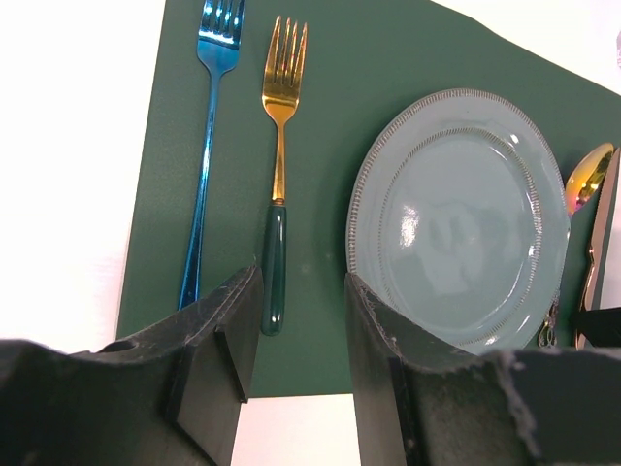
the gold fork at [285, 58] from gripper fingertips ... 15.4 cm
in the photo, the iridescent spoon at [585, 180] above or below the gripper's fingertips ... above
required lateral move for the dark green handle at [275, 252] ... left
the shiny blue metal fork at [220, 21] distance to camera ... 21.9 cm
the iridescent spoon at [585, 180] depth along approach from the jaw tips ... 17.7 cm
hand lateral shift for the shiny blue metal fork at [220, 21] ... 5.2 cm to the left
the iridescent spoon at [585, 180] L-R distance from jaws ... 24.8 cm to the right
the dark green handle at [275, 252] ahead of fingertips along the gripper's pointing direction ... 6.0 cm
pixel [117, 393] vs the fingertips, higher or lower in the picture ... lower
